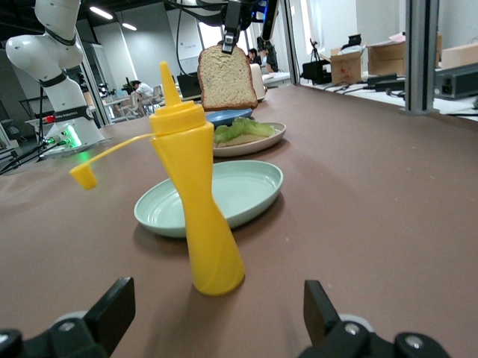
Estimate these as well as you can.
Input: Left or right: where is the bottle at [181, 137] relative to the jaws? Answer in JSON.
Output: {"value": "left"}
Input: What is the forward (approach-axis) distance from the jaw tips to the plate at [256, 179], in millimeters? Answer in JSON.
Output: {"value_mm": 262}
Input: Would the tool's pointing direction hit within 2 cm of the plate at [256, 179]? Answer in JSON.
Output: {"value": false}
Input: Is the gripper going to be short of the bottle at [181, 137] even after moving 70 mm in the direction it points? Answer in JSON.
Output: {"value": false}
